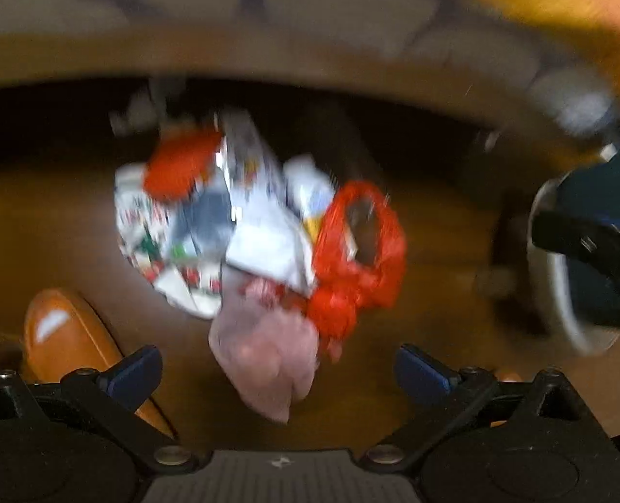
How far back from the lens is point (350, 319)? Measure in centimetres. About 40.4 cm.
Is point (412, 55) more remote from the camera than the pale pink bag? Nope.
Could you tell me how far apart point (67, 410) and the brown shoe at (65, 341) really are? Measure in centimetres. About 33.3 cm.
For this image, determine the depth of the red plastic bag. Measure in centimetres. About 41.1 cm.
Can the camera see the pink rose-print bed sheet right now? Nope.
